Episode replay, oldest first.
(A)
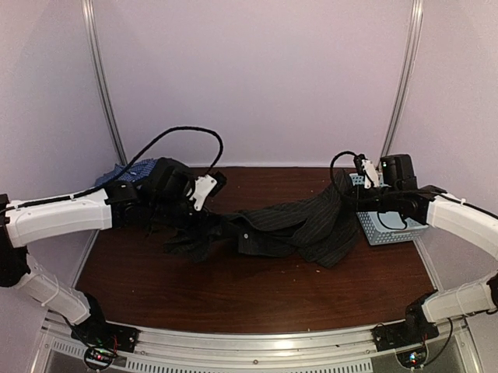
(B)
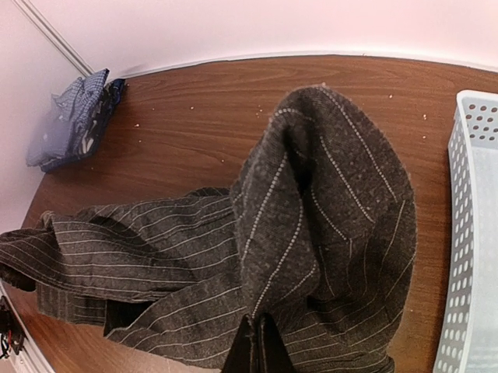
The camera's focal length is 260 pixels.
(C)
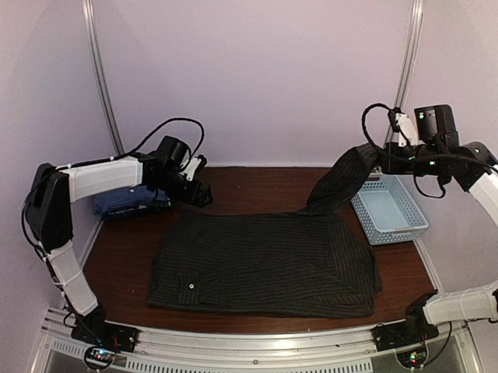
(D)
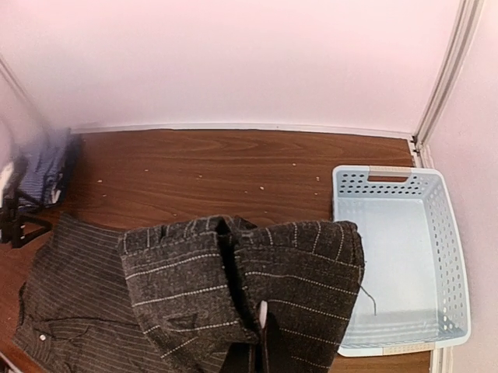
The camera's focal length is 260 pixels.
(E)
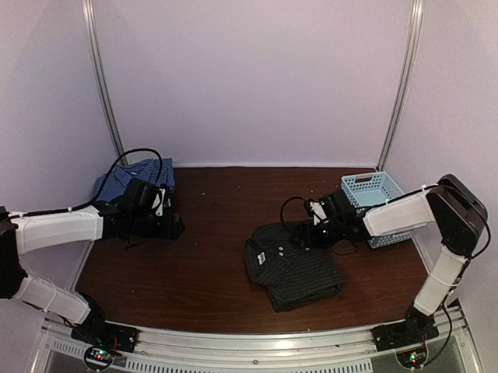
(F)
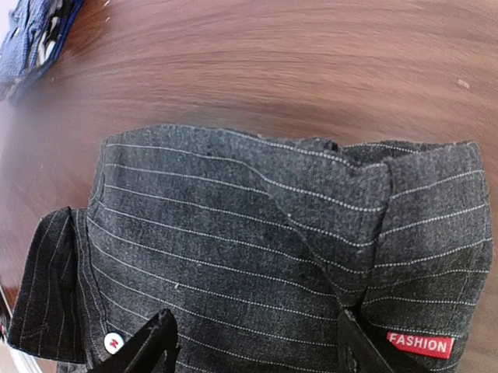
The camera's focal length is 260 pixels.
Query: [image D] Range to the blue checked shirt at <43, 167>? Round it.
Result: Around 55 centimetres.
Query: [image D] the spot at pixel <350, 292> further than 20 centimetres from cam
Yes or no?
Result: No.
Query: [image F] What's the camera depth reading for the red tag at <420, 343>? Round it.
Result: Around 7 centimetres.
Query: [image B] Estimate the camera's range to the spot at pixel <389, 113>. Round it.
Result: Around 32 centimetres.
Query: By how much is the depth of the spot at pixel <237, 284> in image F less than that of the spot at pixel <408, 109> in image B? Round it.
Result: 20 centimetres.
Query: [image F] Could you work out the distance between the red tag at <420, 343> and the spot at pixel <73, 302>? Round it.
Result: Around 22 centimetres.
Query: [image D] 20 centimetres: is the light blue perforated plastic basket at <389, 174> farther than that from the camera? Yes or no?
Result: Yes.
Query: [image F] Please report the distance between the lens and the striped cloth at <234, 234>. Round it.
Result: Around 11 centimetres.
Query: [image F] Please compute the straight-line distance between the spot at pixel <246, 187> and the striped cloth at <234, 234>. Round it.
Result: Around 2 centimetres.
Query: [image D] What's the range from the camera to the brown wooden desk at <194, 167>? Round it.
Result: Around 58 centimetres.
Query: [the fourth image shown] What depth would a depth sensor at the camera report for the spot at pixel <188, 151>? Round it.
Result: Around 60 centimetres.
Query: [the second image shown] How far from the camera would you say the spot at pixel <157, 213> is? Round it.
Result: Around 28 centimetres.
